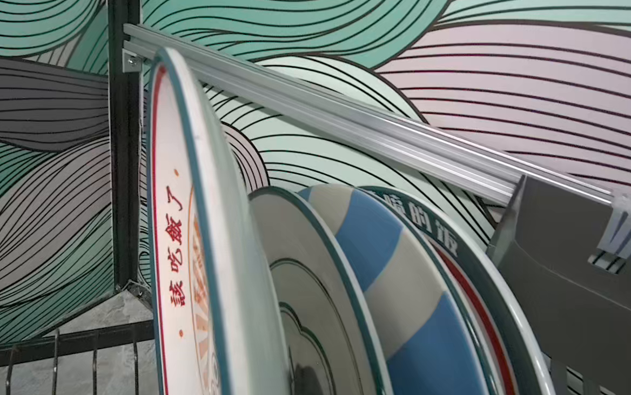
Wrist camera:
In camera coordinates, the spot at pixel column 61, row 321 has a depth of 566 mm.
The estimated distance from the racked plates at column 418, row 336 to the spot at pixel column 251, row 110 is 324 mm.
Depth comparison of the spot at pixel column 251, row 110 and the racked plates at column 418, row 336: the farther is the spot at pixel column 251, row 110.
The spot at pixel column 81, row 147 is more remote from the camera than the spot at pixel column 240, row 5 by 102 mm.
